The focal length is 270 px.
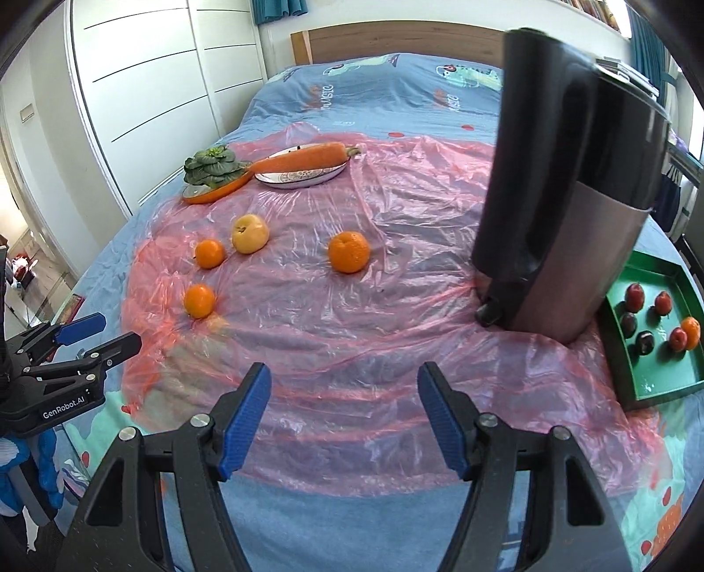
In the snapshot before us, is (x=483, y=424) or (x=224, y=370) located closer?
(x=483, y=424)

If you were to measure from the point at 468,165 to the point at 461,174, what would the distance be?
0.064m

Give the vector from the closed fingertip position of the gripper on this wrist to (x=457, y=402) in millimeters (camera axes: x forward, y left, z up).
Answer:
(-47, -38, 0)

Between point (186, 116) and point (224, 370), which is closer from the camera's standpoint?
point (224, 370)

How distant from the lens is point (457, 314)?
0.754 feet

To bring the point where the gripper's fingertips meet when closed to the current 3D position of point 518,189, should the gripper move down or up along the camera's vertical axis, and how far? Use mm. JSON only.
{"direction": "up", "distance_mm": 88}

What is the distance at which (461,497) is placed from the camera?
0.439 ft

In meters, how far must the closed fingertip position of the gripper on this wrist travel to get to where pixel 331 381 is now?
0.084

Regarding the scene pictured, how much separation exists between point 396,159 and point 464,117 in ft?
1.793

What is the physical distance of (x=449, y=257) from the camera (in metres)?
0.275

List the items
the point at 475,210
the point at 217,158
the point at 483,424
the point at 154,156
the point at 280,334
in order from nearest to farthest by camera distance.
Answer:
the point at 483,424 → the point at 280,334 → the point at 475,210 → the point at 217,158 → the point at 154,156

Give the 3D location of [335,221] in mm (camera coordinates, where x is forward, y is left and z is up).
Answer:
(339, 10, 94)

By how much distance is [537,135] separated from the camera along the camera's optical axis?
0.261 ft

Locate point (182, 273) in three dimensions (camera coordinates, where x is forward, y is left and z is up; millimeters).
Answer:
(325, 221, 31)

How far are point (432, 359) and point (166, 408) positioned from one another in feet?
0.817

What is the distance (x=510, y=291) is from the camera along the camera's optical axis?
0.195 m

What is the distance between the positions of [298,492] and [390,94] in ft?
3.855

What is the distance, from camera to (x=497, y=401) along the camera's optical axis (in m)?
0.170

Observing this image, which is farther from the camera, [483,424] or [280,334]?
[280,334]

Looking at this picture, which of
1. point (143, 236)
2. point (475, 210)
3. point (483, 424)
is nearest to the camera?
point (483, 424)

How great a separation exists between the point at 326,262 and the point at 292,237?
6.7cm

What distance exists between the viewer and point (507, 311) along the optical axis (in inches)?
8.11

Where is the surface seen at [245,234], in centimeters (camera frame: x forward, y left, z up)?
(32.0, 12.3, 7.7)

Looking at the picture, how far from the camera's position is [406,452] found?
0.163 m

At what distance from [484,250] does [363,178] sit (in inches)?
12.27

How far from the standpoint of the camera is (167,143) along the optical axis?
889 mm

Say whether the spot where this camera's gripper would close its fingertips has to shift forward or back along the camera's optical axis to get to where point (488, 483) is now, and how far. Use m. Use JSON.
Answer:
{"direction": "back", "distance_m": 0.082}
